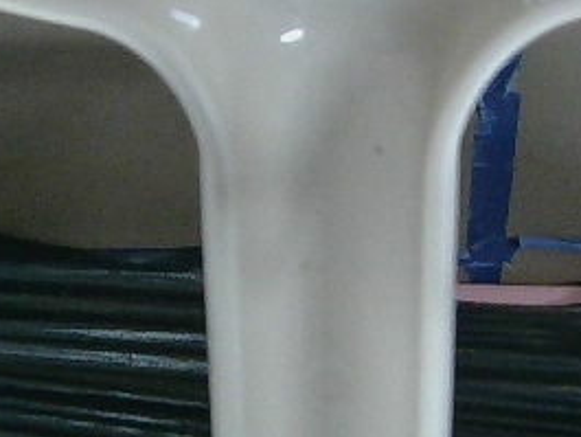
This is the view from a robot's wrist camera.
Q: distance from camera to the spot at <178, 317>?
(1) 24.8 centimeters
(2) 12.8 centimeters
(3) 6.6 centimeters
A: 1
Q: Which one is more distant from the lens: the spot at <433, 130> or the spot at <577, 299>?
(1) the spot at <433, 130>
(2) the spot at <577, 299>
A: 2
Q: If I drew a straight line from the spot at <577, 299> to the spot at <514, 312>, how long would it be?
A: 1.9 centimeters
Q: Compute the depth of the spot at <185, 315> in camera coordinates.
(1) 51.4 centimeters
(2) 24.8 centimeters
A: 2
